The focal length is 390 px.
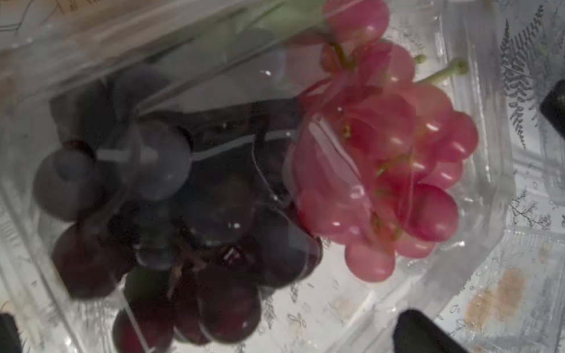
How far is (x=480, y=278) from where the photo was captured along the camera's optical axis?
1.098 ft

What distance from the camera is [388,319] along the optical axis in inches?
10.89

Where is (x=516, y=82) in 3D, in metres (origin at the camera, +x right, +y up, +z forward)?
(0.162, 0.066, 0.310)

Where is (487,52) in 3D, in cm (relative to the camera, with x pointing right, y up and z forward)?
(13.0, 7.8, 27.7)

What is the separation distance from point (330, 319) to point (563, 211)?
26.3 cm

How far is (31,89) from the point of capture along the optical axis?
11.9 cm

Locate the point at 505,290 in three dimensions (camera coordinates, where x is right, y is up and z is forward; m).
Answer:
(0.166, -0.078, 0.362)

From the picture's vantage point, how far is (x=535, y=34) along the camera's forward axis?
1.026 ft

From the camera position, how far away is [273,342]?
0.720 feet

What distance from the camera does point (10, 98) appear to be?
115 millimetres

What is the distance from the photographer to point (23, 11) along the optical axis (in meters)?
0.111

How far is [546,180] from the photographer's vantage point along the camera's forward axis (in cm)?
36.7

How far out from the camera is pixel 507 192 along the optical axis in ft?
1.074
